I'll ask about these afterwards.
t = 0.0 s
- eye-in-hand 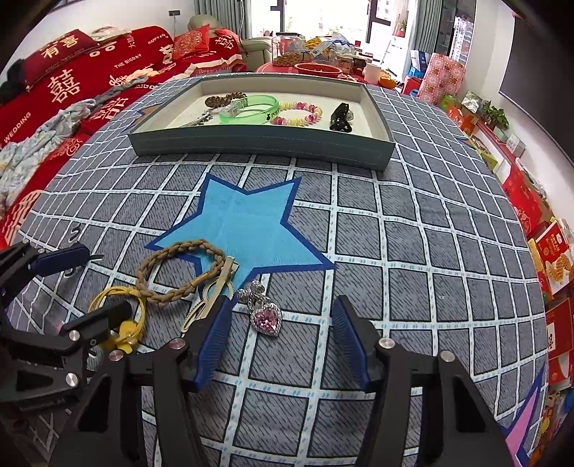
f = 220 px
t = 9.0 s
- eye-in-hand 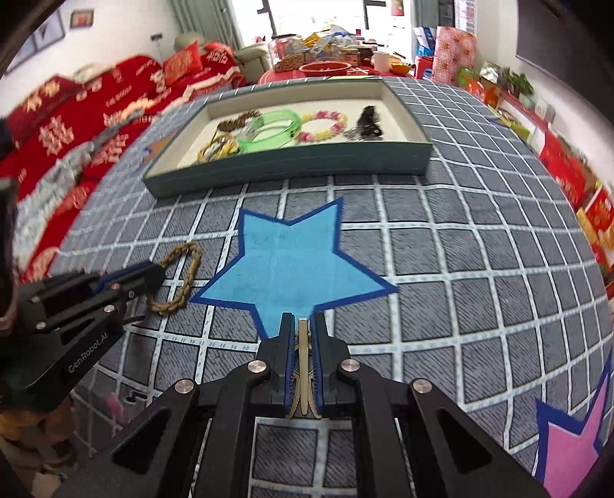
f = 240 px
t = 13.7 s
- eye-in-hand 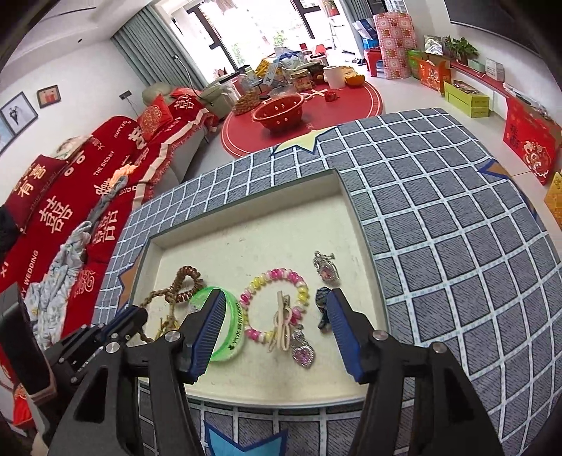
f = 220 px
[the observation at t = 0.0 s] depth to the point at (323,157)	194 mm
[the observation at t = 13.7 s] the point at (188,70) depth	2188 mm
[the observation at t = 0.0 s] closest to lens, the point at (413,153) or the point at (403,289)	The point at (403,289)
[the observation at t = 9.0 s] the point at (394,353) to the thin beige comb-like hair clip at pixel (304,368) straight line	51 mm
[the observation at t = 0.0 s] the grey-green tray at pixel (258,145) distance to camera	193 mm
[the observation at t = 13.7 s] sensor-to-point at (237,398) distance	151 mm
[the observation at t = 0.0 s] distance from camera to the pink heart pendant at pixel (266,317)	116 mm
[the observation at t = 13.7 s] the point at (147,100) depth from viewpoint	1792 mm
